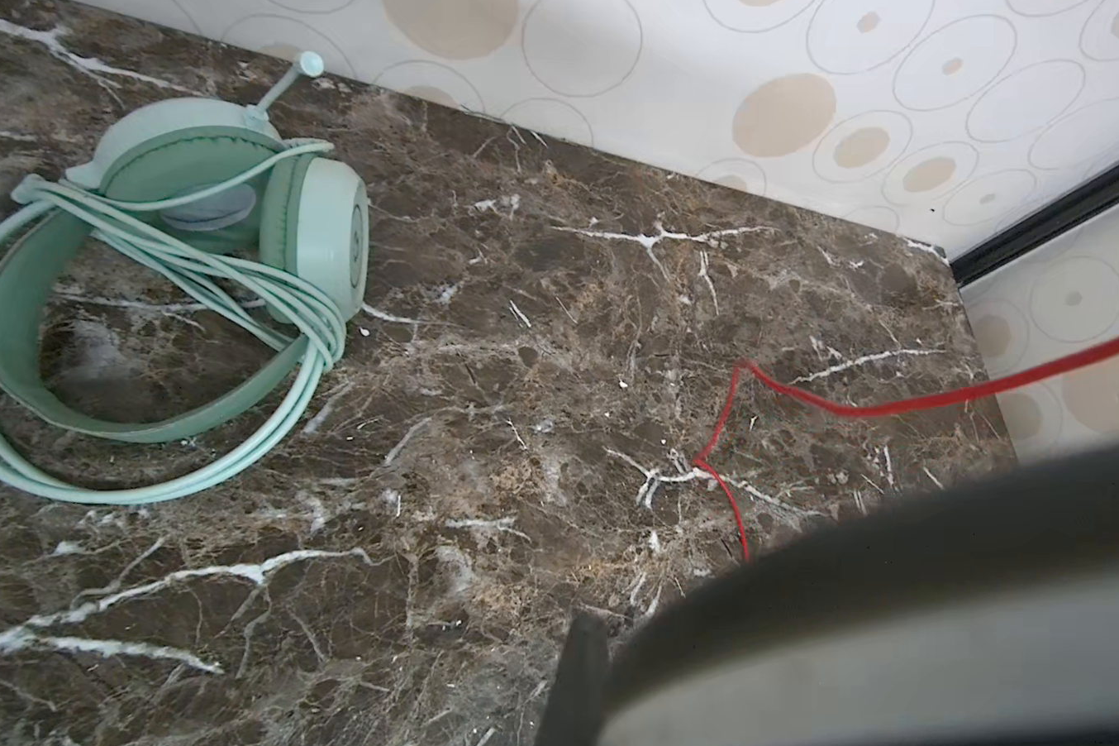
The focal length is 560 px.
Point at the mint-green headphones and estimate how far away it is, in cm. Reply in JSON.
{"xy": [193, 187], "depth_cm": 31.0}
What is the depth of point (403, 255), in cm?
43.6
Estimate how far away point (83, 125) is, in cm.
37.4
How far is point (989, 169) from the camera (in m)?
0.662
